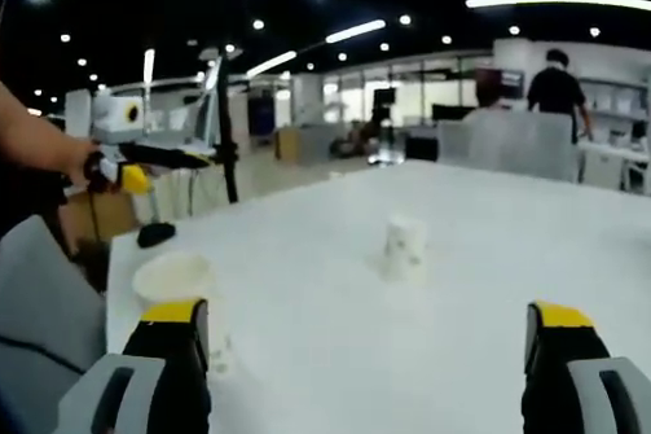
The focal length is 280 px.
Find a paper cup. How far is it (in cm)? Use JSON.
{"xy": [407, 237], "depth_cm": 32.9}
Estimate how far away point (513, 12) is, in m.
3.400
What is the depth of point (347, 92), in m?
5.881
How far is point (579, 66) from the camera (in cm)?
336.3
